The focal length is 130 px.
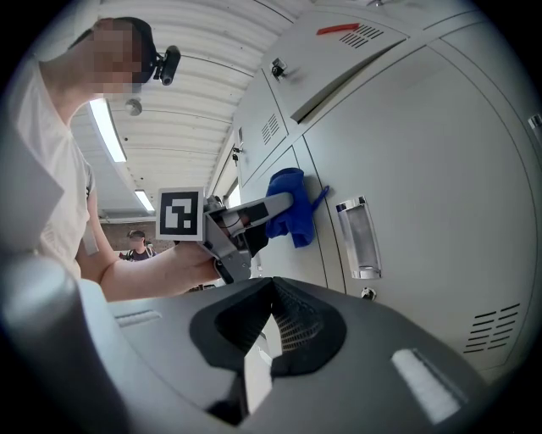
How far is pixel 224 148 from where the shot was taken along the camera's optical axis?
1.837 metres

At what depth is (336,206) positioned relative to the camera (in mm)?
173

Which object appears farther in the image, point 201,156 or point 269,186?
point 201,156

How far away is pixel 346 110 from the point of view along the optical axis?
14.2 cm

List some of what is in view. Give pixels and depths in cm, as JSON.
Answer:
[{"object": "handle", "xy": [359, 236], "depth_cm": 14.7}, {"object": "cloth", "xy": [299, 221], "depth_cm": 19.3}]

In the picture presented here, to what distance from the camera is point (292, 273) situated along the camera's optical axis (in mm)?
251

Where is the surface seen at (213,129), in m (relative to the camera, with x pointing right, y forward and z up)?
(-0.872, 1.592, 1.271)

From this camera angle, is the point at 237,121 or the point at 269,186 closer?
the point at 269,186

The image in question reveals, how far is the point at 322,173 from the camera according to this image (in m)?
0.190

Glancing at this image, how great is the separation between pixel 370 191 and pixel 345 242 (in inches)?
2.90

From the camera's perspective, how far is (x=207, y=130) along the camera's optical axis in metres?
1.566

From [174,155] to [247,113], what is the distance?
2237 mm

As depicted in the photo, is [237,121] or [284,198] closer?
[284,198]

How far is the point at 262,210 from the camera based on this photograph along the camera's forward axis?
17.0 centimetres

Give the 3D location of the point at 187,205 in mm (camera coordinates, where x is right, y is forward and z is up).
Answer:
(-100, 134, 11)

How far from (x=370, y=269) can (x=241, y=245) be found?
0.183m

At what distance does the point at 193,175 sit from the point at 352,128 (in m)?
3.122

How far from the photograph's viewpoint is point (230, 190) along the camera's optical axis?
3.010m
